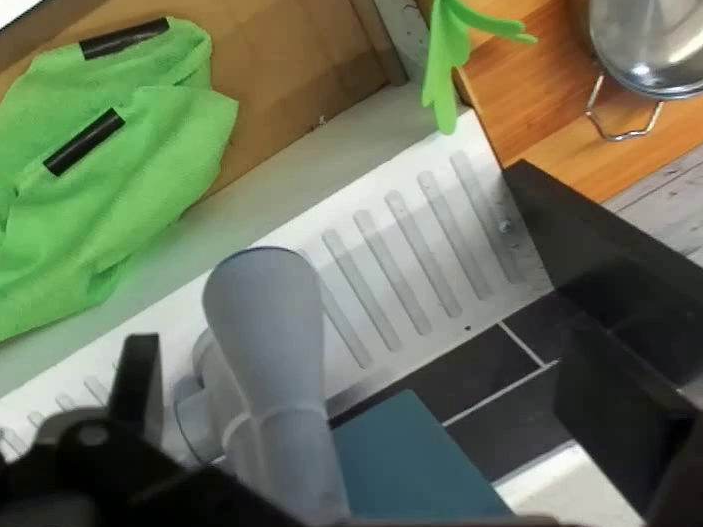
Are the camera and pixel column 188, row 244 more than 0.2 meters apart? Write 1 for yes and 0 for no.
1
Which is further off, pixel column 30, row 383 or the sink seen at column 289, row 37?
sink seen at column 289, row 37
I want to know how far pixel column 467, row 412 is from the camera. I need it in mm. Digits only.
379
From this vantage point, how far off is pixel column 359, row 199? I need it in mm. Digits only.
370
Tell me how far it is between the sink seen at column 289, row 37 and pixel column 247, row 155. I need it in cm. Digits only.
7.3
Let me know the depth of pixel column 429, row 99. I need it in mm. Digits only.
325
